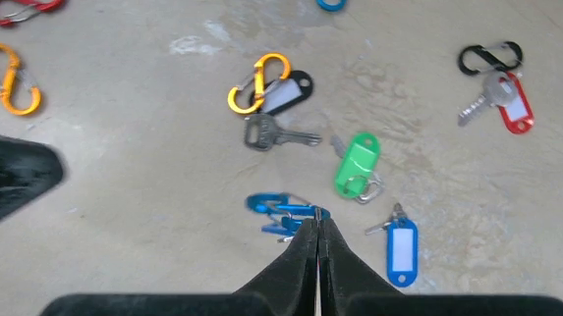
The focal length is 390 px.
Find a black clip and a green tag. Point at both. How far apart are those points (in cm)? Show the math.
Black clip: pixel (496, 65), depth ≈ 28.7 cm
Green tag: pixel (359, 161), depth ≈ 27.1 cm
Gap in the image plane ≈ 12.8 cm
Depth gap = 28.7 - 27.1 = 1.6 cm
Distance = sqrt(gap in the image plane^2 + depth gap^2) = sqrt(12.8^2 + 1.6^2) = 12.9 cm
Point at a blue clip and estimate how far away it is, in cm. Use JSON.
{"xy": [332, 8], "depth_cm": 27.4}
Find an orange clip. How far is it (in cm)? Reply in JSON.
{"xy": [256, 77], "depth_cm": 26.4}
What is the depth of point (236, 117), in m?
0.267
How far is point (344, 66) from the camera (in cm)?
27.8
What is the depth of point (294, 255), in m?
0.104
